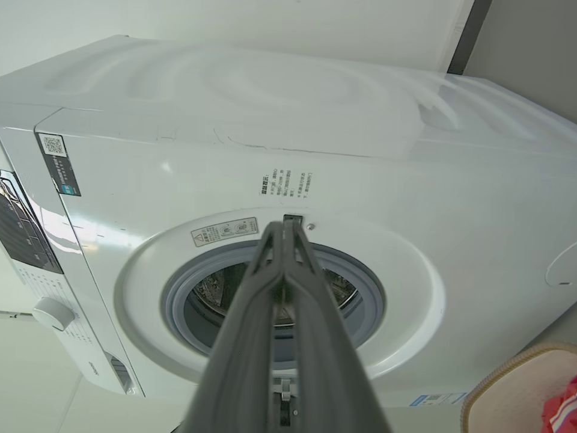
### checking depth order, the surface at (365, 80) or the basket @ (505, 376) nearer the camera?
the basket @ (505, 376)

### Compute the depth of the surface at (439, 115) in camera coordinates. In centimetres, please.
42.7 centimetres

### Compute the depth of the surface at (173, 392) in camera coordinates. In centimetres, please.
60.7 centimetres

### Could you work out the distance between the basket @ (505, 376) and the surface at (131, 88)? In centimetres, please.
66.1 centimetres

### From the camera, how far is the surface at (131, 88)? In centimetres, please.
35.6 centimetres

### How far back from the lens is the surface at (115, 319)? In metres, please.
0.434 metres

